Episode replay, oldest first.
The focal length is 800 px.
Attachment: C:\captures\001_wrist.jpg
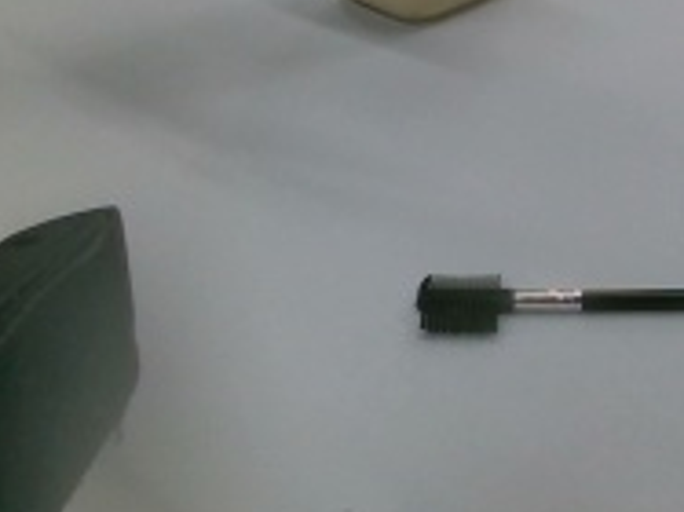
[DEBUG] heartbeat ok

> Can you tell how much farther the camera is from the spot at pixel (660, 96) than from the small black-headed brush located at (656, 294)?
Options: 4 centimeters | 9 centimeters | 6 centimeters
9 centimeters
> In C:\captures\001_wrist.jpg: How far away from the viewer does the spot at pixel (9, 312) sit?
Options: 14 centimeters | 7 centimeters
7 centimeters
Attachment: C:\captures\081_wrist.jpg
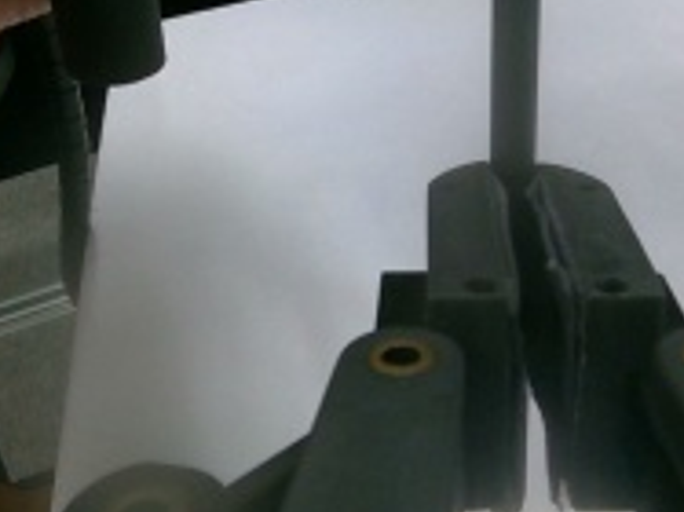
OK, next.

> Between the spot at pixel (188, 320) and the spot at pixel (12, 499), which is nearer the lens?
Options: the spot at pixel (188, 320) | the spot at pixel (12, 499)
the spot at pixel (188, 320)
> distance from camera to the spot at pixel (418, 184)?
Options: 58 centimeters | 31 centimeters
31 centimeters
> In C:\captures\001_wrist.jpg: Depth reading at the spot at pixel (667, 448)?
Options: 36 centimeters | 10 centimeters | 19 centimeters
19 centimeters
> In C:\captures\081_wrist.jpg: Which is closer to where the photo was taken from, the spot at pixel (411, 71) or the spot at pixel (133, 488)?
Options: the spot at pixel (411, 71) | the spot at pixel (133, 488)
the spot at pixel (133, 488)
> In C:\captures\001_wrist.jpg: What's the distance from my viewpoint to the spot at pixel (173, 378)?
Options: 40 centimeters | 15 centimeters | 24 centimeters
24 centimeters
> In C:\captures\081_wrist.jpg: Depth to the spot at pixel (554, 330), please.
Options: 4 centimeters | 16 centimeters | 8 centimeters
8 centimeters
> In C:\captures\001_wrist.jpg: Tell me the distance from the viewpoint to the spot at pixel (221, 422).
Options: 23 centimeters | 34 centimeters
23 centimeters
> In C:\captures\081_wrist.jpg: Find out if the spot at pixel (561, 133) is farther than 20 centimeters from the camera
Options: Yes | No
Yes
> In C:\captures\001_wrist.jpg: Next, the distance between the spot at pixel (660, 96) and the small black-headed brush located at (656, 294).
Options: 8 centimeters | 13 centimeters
13 centimeters
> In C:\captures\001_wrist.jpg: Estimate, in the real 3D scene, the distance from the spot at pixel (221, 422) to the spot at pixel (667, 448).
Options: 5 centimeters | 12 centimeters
12 centimeters
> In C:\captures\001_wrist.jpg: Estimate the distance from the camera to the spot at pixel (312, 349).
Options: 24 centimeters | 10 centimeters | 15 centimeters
24 centimeters
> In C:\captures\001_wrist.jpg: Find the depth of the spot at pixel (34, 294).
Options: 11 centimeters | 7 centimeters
7 centimeters
